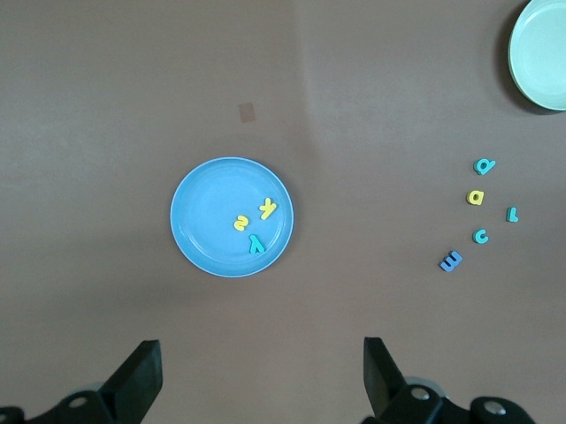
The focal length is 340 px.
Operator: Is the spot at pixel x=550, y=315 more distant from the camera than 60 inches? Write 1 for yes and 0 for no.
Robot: 0
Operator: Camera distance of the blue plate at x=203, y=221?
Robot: approx. 22.5 inches
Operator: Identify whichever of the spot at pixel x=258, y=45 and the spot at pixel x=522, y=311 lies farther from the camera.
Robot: the spot at pixel x=522, y=311
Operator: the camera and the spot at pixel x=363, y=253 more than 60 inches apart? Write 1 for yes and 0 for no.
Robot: 0
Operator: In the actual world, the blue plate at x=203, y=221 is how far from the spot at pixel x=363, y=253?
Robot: approx. 11.1 inches
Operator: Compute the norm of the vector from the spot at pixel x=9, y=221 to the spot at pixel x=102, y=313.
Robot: approx. 8.3 inches
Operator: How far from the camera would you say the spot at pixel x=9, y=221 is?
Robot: approx. 21.9 inches
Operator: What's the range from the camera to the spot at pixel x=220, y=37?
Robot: approx. 21.1 inches
